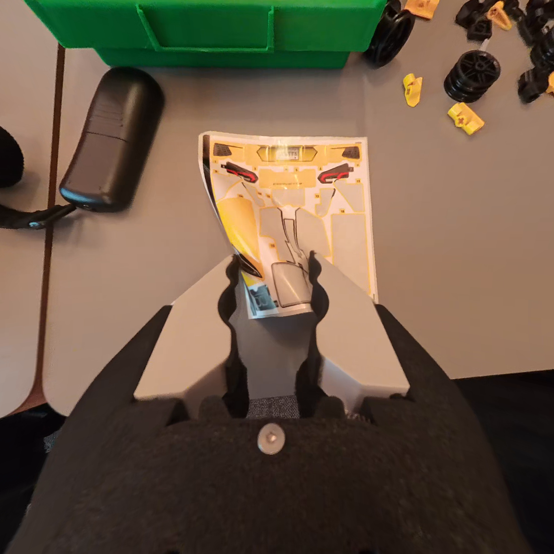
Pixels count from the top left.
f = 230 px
Out of the black wheel @ [472, 75] and the green bin @ [210, 26], the one further from the camera is the black wheel.
Out of the surface at [190, 301] and the surface at [308, 45], the one further from the camera is the surface at [308, 45].
From the viewpoint of this photo, the surface at [122, 202] is 0.157 m away.
From the viewpoint of this photo, the surface at [186, 171] is 0.168 m away.
